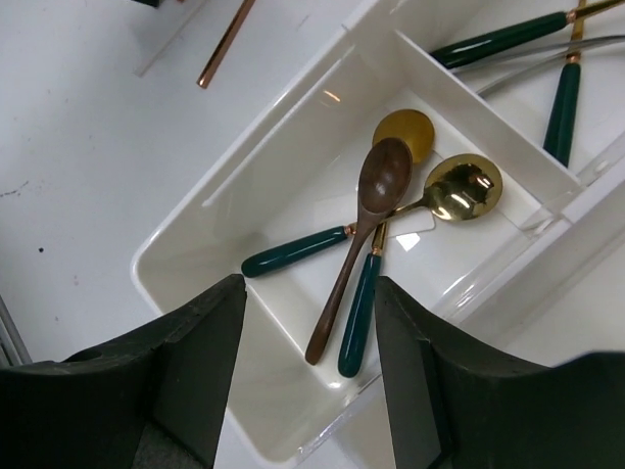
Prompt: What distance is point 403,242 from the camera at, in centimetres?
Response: 26.7

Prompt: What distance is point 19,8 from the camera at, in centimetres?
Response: 42.3

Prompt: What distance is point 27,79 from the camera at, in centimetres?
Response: 40.9

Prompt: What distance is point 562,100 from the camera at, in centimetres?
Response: 23.5

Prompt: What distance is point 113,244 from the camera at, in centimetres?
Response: 35.2

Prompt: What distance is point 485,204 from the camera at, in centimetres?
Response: 22.7

